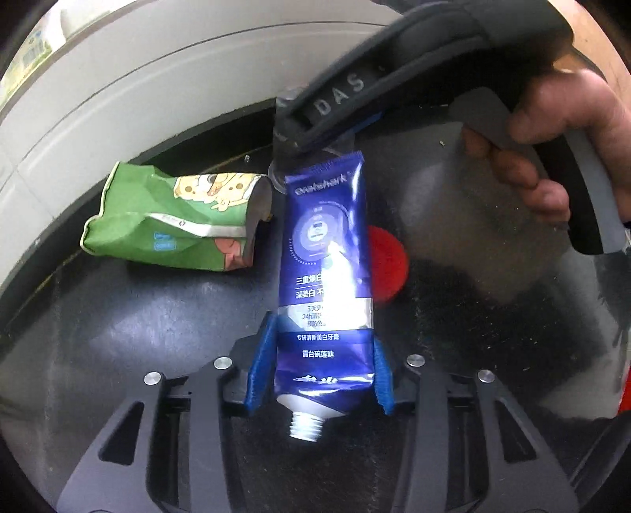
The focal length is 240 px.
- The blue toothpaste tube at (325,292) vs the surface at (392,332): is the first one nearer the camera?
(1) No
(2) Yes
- (2)
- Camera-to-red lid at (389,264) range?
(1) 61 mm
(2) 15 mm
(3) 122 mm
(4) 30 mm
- (3)
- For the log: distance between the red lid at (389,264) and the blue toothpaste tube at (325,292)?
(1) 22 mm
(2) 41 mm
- (2)
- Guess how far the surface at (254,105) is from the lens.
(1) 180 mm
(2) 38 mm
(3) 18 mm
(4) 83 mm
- (1)
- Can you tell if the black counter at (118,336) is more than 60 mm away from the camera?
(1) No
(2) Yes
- (2)
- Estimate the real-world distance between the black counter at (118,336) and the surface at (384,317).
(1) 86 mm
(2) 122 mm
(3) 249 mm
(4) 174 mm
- (4)
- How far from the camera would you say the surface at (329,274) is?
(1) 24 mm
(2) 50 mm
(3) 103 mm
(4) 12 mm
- (3)
